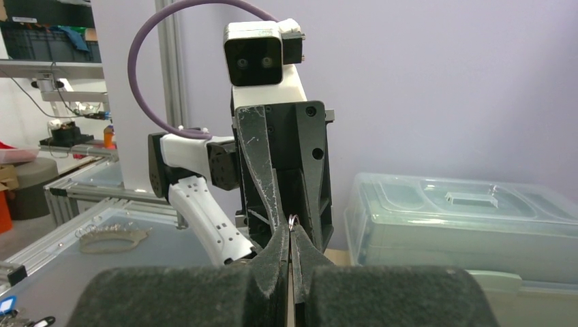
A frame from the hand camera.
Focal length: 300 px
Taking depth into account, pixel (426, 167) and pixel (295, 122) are 52.3 centimeters apart.
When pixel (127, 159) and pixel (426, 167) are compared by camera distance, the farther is pixel (127, 159).
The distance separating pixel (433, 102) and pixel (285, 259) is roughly 60.6 centimeters.
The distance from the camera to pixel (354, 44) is 59.0 centimeters.
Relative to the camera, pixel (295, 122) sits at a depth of 21.5 centimeters.
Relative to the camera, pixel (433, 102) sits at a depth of 60.2 centimeters.
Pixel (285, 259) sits 9.3 centimeters from the camera.
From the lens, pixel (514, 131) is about 59.6 centimeters away.
